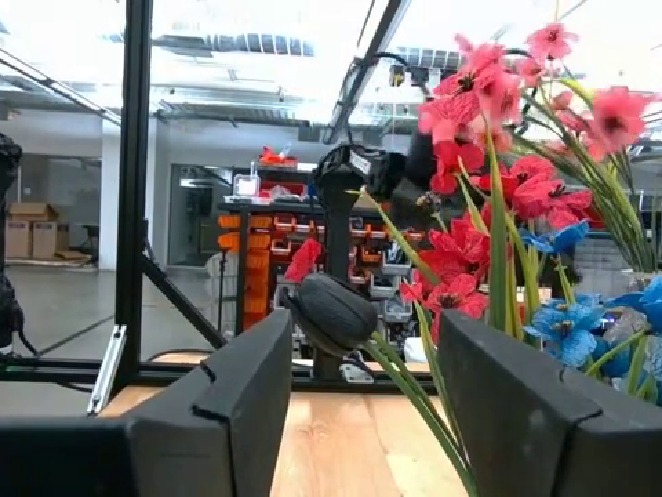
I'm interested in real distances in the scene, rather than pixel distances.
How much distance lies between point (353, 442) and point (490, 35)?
12.672ft

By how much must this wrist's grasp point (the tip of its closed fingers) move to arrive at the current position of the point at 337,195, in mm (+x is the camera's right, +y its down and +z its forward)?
(2, -110, 659)

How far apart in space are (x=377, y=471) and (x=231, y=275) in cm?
215.7

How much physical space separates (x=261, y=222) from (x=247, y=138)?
2892 millimetres

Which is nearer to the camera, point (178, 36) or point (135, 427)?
point (135, 427)

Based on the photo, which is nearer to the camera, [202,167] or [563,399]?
[563,399]

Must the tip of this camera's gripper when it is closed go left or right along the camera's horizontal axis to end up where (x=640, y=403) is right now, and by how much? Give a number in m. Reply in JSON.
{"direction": "right", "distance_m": 0.035}

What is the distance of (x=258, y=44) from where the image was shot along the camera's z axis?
3645 millimetres

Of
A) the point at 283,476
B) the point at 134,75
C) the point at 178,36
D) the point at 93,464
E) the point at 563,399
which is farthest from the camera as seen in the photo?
the point at 178,36

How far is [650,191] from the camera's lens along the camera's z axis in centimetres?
495.4

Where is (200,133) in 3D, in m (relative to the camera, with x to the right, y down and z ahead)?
(-1.512, -1.333, 5.137)

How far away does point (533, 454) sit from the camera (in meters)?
0.067

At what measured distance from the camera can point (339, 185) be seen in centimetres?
76.8

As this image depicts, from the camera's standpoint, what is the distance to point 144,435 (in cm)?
3.8

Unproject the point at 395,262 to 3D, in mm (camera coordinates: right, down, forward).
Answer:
(349, 79, 2465)

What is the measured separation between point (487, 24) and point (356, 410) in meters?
3.681

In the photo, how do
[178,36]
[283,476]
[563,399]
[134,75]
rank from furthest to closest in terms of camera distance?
[178,36]
[134,75]
[283,476]
[563,399]

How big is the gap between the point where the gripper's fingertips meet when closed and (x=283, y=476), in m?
0.499

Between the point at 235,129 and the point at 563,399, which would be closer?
the point at 563,399

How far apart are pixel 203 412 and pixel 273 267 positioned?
250.1 cm

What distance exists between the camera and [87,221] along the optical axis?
17.072 ft

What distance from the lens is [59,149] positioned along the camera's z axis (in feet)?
16.925

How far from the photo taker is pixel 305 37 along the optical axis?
11.889ft

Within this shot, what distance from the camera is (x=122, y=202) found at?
753 millimetres

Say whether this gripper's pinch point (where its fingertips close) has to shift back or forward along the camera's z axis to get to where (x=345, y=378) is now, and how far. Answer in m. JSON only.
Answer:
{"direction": "forward", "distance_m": 0.724}

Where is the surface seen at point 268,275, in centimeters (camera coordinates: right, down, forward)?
(-35.8, 15.3, 253.7)

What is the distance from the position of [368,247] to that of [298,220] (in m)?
0.423
